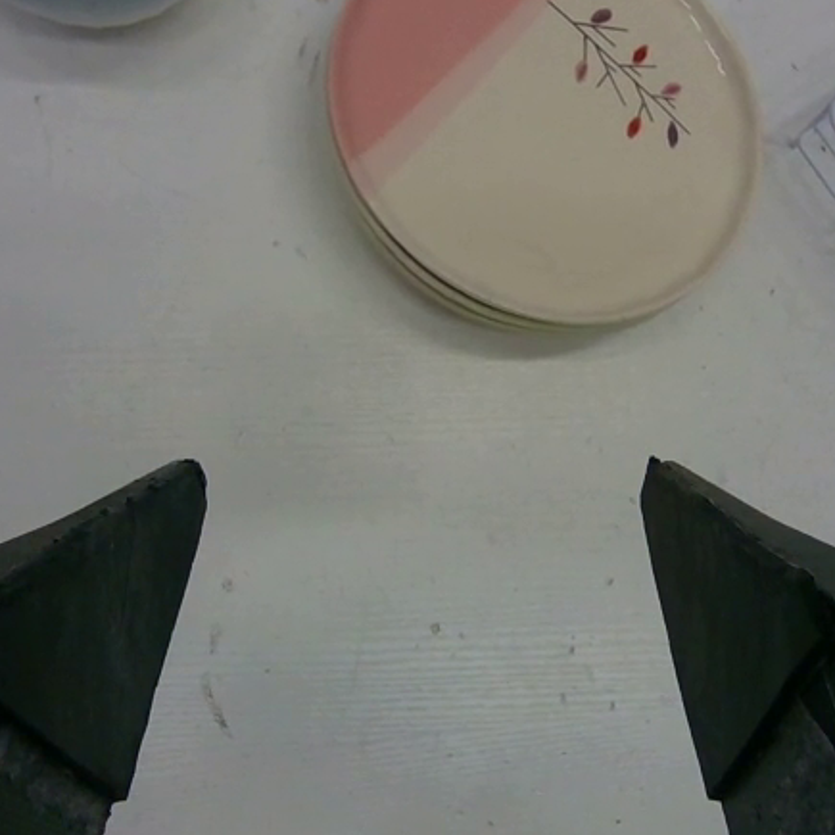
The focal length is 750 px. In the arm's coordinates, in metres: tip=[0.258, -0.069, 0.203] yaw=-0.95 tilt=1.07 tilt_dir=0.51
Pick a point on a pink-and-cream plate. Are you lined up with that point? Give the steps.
Pink-and-cream plate: pixel (546, 121)
Going straight down, the gripper lands at: (347, 534)
Gap right in the image ≈ 0.080 m
Gap up in the image ≈ 0.184 m
Image right, in the arm's axes = (cos(yaw), sin(yaw)) = (cos(-0.95), sin(-0.95)) = (0.582, -0.813)
Image up, in the arm's axes = (-sin(yaw), cos(yaw)) = (0.813, 0.582)
Move = gap right · image right + gap up · image up = 0.080 · (0.582, -0.813) + 0.184 · (0.813, 0.582) = (0.196, 0.042) m
New position = tip + move = (0.258, -0.069) + (0.196, 0.042) = (0.454, -0.027) m
Length of the move = √(0.196² + 0.042²) = 0.200 m
Lined up (within 0.02 m)? 0.200 ≥ 0.02, so no
